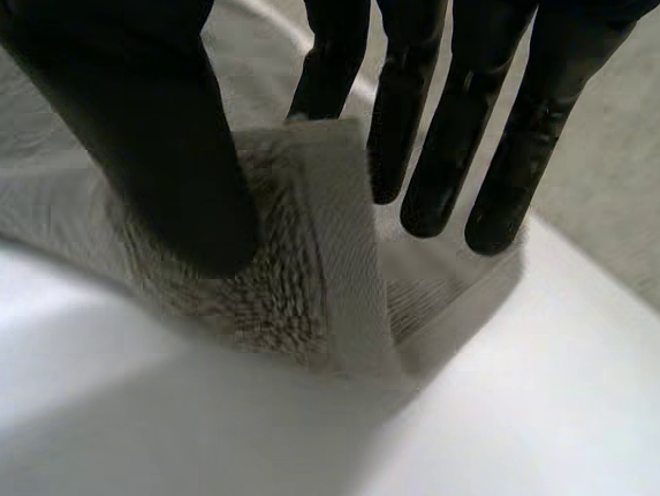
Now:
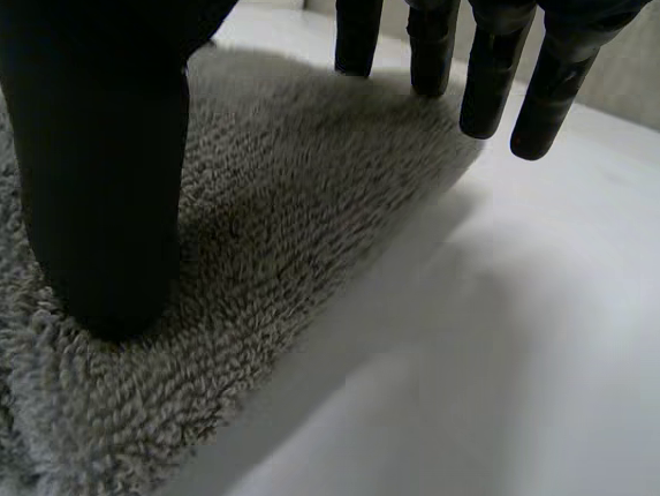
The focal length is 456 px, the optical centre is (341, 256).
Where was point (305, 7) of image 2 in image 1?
out of view
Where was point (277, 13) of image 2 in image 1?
out of view
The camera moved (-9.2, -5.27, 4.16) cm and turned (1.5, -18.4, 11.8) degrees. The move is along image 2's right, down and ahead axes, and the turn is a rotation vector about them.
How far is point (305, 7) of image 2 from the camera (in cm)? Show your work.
In image 1: out of view, so can't triangulate
Depth by eye: about 85.5 cm
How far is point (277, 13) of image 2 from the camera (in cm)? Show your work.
In image 1: out of view, so can't triangulate
Depth by eye: about 74.2 cm
